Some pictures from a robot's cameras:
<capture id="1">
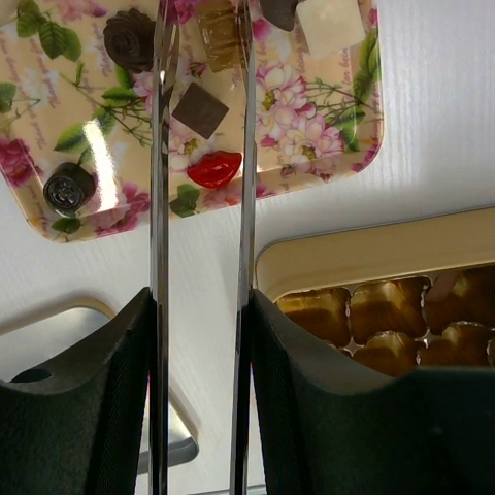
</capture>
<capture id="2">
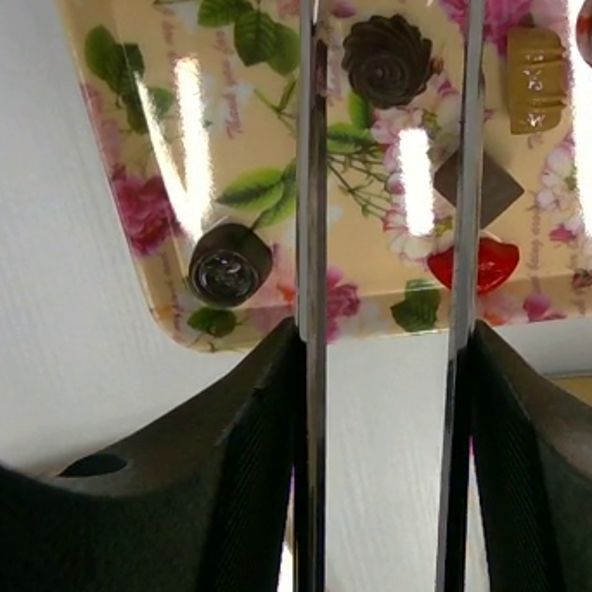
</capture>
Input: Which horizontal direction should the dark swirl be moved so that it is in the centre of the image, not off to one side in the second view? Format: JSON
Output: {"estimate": "left"}
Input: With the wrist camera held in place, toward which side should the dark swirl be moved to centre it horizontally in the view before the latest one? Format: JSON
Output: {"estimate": "right"}
